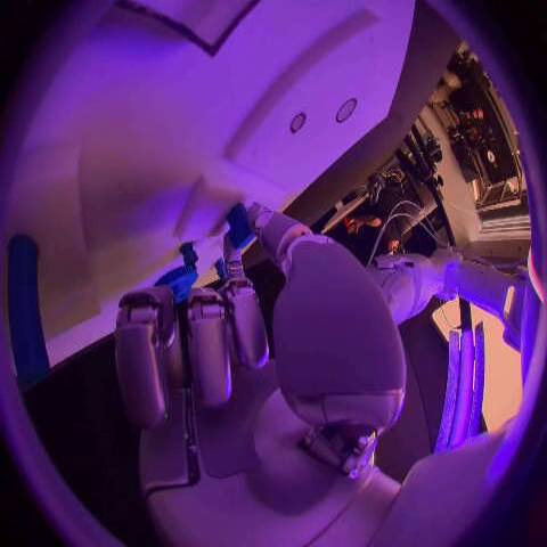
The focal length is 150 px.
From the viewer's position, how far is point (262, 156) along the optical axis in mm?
95

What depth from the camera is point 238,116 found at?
0.06 metres

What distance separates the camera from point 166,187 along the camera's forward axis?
0.07m

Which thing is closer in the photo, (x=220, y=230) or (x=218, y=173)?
(x=218, y=173)

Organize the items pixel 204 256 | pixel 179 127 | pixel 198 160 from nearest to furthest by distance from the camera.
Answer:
pixel 179 127, pixel 198 160, pixel 204 256

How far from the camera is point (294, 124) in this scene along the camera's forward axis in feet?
0.27

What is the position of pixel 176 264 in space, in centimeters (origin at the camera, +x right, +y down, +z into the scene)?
(-10.2, -0.8, 15.0)

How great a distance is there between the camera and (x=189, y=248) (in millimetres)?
134

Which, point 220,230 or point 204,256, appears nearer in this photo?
point 220,230

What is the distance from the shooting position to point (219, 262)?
0.23 metres

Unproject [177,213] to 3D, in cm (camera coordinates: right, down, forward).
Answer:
(-6.5, -3.4, 9.4)

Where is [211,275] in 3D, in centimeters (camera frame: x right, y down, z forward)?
(-10.9, 0.2, 27.6)

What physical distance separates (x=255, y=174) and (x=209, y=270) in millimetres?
173

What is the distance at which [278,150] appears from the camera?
0.324 feet

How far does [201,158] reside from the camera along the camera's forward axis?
7.2cm

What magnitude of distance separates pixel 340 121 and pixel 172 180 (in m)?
0.14

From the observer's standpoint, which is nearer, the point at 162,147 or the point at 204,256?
the point at 162,147

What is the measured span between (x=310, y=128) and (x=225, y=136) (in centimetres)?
6.6

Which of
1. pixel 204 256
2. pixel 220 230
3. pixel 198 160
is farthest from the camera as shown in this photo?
pixel 204 256

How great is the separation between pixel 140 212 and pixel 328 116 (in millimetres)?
139

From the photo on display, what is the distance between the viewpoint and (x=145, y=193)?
0.06 m

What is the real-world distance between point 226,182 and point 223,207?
0.03m
